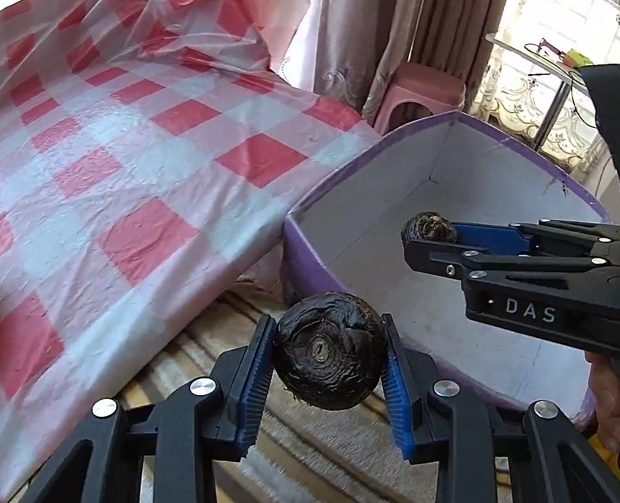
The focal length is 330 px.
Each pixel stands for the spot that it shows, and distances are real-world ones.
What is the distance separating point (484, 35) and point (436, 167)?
119.9cm

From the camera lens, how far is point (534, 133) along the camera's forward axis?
1.460 m

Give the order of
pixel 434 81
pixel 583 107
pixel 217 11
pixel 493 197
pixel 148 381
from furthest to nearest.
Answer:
1. pixel 583 107
2. pixel 434 81
3. pixel 493 197
4. pixel 217 11
5. pixel 148 381

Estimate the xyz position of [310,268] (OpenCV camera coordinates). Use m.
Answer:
(0.000, 0.010, 0.200)

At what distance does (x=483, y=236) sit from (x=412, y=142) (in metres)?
0.187

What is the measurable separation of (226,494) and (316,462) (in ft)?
0.136

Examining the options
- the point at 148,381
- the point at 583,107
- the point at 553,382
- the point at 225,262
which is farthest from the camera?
the point at 583,107

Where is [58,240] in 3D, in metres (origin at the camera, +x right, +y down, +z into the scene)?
(-0.181, -0.007, 0.191)

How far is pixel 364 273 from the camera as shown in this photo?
0.337m

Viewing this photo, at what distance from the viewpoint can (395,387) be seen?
0.082m

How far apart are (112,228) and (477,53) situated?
157.1 cm

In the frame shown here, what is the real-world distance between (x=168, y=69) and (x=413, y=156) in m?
0.342

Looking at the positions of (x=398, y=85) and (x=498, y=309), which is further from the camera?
(x=398, y=85)

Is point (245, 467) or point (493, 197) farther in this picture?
point (493, 197)

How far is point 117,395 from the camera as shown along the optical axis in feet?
0.479

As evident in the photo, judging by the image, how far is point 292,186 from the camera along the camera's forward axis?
24.3 centimetres

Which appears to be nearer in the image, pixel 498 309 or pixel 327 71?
pixel 498 309

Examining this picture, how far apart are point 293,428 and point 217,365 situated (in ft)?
0.223

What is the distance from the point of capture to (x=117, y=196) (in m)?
0.222

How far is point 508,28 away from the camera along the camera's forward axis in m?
1.110

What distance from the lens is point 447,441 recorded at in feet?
0.197

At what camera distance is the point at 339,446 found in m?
0.131

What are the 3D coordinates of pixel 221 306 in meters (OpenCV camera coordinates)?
(-0.056, 0.035, 0.204)
